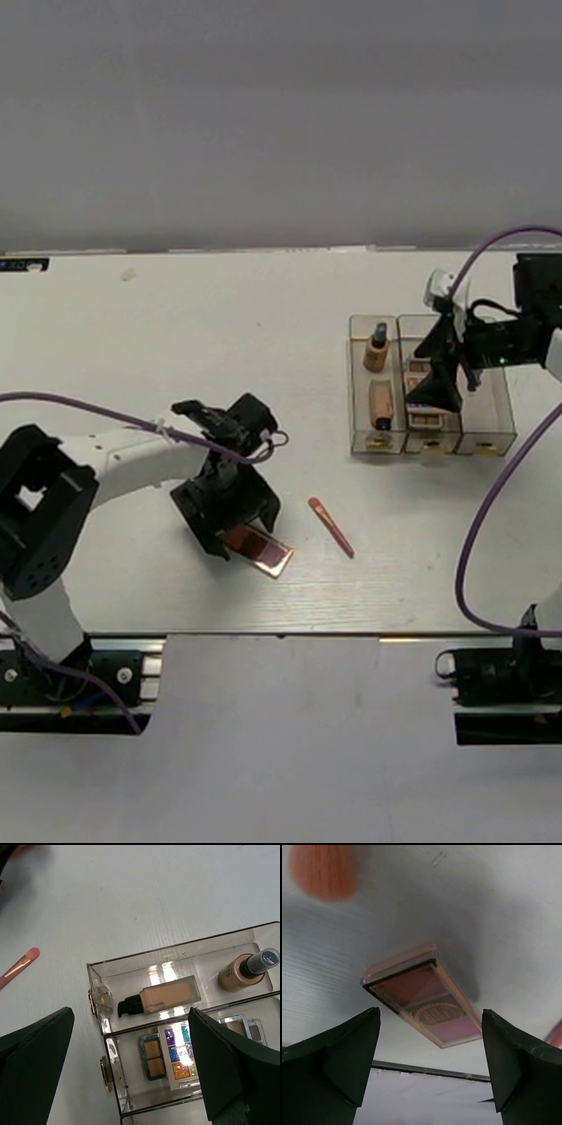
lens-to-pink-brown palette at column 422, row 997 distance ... 14.3 cm
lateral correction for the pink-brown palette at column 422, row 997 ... 0.4 cm left
